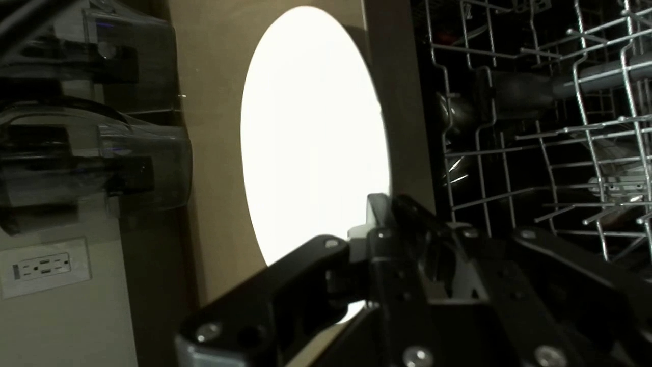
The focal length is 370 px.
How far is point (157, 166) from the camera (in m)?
0.599
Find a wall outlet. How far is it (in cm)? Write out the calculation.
Location: (44, 266)
Opposite edges: (39, 245), (47, 289)
Apparent size = √((47 − 39)² + (289 − 245)²) = 45 px
Actual size ≈ 7.8 cm
Depth = focal length × actual size / apparent size = 370 × 7.8 / 45 = 64.1 cm
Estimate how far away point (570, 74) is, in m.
0.400
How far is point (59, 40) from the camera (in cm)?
55.3
